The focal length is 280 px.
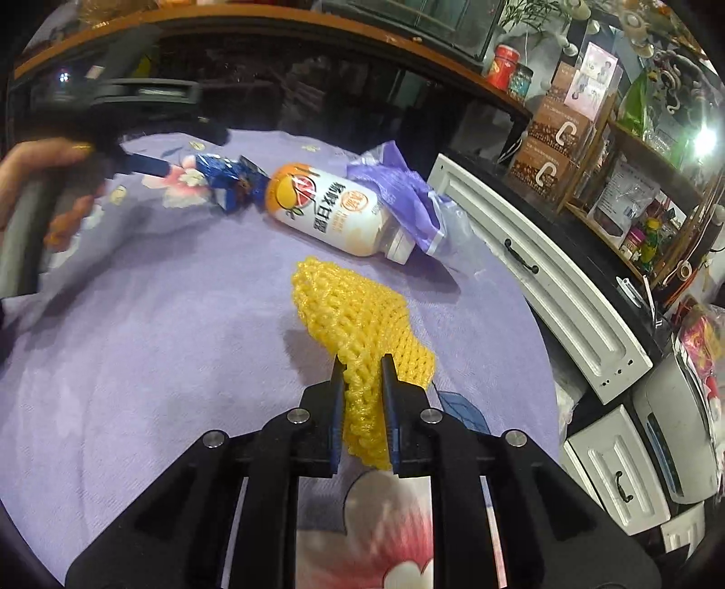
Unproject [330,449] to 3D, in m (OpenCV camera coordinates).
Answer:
(-0.009, 0.041, 0.065)

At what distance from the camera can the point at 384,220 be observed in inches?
8.57

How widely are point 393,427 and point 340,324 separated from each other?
52 millimetres

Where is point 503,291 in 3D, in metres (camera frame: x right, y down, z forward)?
(0.158, -0.002, 0.286)

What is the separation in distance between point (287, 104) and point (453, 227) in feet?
6.036

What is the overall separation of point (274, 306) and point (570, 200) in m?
0.795

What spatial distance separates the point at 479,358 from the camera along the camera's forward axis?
20.6 centimetres

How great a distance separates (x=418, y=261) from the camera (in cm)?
27.6

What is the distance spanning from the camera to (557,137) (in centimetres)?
59.9

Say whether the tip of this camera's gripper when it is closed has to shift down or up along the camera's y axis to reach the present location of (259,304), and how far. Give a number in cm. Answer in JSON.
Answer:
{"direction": "up", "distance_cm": 2.9}

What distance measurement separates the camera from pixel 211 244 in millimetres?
214

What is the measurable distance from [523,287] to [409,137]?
1077mm

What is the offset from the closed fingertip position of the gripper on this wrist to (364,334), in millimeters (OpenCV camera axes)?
(0, -20, -15)

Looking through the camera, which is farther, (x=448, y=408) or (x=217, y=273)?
(x=217, y=273)

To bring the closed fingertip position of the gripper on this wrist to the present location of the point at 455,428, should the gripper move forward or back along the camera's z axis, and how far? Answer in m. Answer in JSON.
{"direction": "back", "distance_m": 0.061}

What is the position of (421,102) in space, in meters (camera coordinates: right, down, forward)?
(0.299, -0.972, 1.162)

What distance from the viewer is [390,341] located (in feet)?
0.416

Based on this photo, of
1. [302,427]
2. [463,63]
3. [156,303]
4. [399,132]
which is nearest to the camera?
[302,427]

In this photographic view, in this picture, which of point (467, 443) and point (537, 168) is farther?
point (537, 168)

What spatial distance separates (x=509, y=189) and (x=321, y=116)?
48.85 inches

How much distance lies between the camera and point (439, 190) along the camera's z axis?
2.491ft

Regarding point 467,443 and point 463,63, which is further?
point 463,63

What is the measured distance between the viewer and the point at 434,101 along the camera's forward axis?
109.8cm

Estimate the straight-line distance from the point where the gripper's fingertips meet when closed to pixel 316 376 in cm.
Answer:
4.6

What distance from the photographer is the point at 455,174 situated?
69.7 centimetres

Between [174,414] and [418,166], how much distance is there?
1.419 meters

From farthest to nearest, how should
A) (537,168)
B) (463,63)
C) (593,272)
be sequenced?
1. (537,168)
2. (463,63)
3. (593,272)
